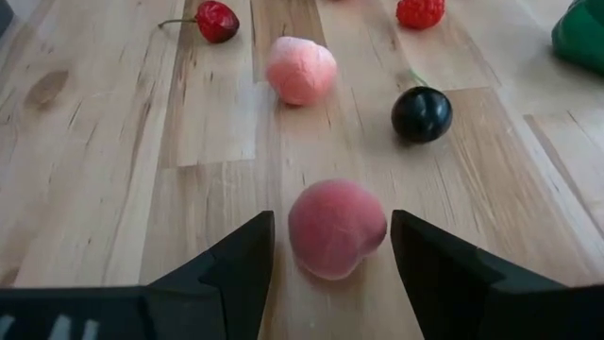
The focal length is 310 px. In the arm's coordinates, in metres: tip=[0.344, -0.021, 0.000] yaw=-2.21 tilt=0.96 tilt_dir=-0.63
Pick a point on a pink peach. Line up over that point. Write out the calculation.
Pink peach: at (337, 228)
Going straight down, the gripper lands at: (337, 222)
Error right in the picture ~ -0.001 m
Error up in the picture ~ -0.006 m
Picture right, in the arm's axes = (cos(yaw), sin(yaw)) = (cos(-2.21), sin(-2.21)) = (-0.597, -0.803)
Picture up, in the arm's axes = (-sin(yaw), cos(yaw)) = (0.803, -0.597)
Move = error right * picture right + error up * picture up = -0.001 * (-0.597, -0.803) + (-0.006) * (0.803, -0.597) = (-0.004, 0.004) m
Goal = tip + move = (0.344, -0.021) + (-0.004, 0.004) = (0.340, -0.017) m
Length of the move = sqrt((-0.004)**2 + 0.004**2) = 0.006 m
Lined up already (within 0.02 m)? 0.006 < 0.02, so yes
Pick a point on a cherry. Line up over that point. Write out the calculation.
Cherry: at (216, 20)
Going straight down, the gripper lands at: (337, 222)
Error right in the picture ~ -0.061 m
Error up in the picture ~ 0.119 m
Picture right, in the arm's axes = (cos(yaw), sin(yaw)) = (cos(-2.21), sin(-2.21)) = (-0.597, -0.803)
Picture up, in the arm's axes = (-sin(yaw), cos(yaw)) = (0.803, -0.597)
Move = error right * picture right + error up * picture up = -0.061 * (-0.597, -0.803) + 0.119 * (0.803, -0.597) = (0.132, -0.022) m
Goal = tip + move = (0.344, -0.021) + (0.132, -0.022) = (0.476, -0.043) m
Length of the move = sqrt(0.132**2 + (-0.022)**2) = 0.134 m
Lined up already (within 0.02 m)? 0.134 >= 0.02, so no
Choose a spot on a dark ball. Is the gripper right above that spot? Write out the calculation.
Dark ball: at (422, 112)
Going straight down, the gripper lands at: (337, 222)
Error right in the picture ~ 0.038 m
Error up in the picture ~ 0.047 m
Picture right, in the arm's axes = (cos(yaw), sin(yaw)) = (cos(-2.21), sin(-2.21)) = (-0.597, -0.803)
Picture up, in the arm's axes = (-sin(yaw), cos(yaw)) = (0.803, -0.597)
Move = error right * picture right + error up * picture up = 0.038 * (-0.597, -0.803) + 0.047 * (0.803, -0.597) = (0.015, -0.059) m
Goal = tip + move = (0.344, -0.021) + (0.015, -0.059) = (0.359, -0.080) m
Length of the move = sqrt(0.015**2 + (-0.059)**2) = 0.061 m
Lined up (within 0.02 m)? 0.061 >= 0.02, so no
